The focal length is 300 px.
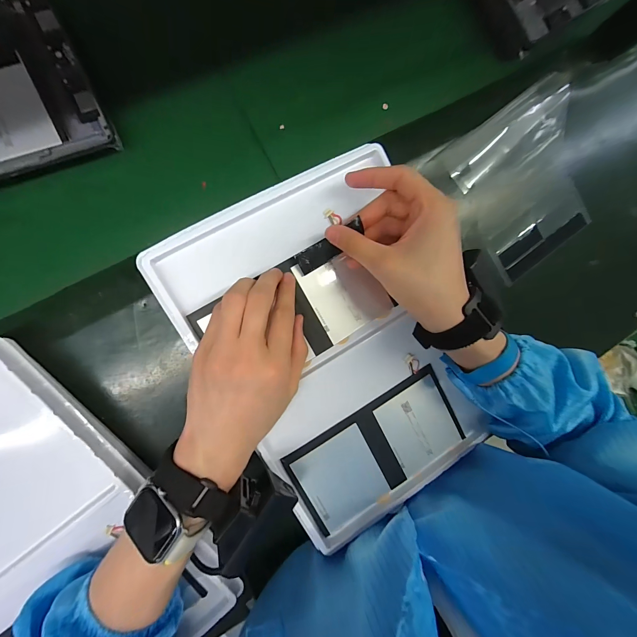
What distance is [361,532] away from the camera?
0.293 metres

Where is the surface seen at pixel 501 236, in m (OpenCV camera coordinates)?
(0.223, -0.100, 0.370)

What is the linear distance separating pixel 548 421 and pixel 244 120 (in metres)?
0.403

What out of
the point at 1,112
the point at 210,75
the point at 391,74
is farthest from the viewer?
the point at 391,74

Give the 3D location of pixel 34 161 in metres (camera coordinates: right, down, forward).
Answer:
(-0.248, -0.137, 0.264)

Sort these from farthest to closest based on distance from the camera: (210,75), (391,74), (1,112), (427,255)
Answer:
1. (391,74)
2. (210,75)
3. (1,112)
4. (427,255)

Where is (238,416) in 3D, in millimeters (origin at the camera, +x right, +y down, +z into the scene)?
(-59, 73, 224)

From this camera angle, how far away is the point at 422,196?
0.231 metres

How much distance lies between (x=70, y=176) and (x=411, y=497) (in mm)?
453

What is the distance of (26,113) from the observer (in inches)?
10.27

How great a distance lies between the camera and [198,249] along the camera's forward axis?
0.879ft

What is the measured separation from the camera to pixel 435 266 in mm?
227

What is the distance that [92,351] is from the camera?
11.36 inches

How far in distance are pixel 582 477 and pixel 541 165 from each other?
340mm

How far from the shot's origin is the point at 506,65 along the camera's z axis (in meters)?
0.362

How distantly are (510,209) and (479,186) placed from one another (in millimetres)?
48

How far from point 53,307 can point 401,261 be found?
0.315 meters

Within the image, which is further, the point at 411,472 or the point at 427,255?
the point at 411,472

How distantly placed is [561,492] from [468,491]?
0.233ft

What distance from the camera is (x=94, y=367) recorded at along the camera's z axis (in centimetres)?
28.9

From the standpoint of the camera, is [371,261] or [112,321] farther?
[112,321]

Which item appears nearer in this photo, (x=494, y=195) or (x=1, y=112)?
(x=1, y=112)

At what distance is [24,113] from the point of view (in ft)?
0.856
